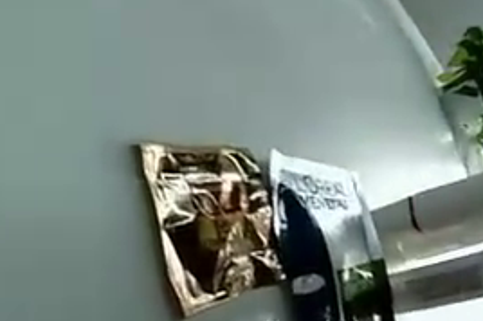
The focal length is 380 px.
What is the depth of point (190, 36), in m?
0.172
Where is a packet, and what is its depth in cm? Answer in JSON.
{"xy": [209, 193], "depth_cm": 14.8}
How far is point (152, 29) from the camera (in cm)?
15.3
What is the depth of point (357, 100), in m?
0.331
